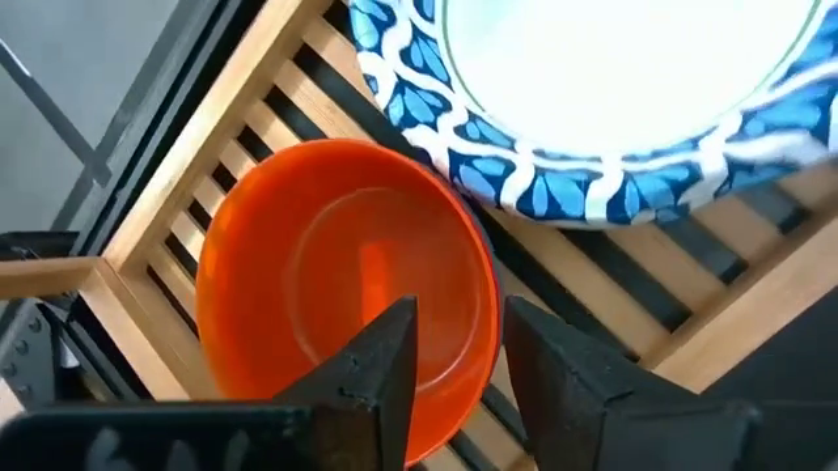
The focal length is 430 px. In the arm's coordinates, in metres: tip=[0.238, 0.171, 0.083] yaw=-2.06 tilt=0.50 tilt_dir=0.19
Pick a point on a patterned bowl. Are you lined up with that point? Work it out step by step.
Patterned bowl: at (597, 115)
Going straight down, the gripper lands at: (508, 288)
Offset right in the image ~ 0.038 m
Offset up in the image ~ 0.071 m
Image right, in the arm's axes = (cos(yaw), sin(yaw)) = (cos(-2.06), sin(-2.06)) = (-0.470, -0.883)
Image up, in the arm's axes = (-sin(yaw), cos(yaw)) = (0.883, -0.470)
Move = offset right * image right + offset up * image up = 0.038 * (-0.470, -0.883) + 0.071 * (0.883, -0.470) = (0.045, -0.067) m
Goal = tip + move = (0.238, 0.171) + (0.045, -0.067) = (0.283, 0.104) m
Length of the move = sqrt(0.045**2 + (-0.067)**2) = 0.081 m
Lined up (within 0.02 m)? 0.081 >= 0.02, so no
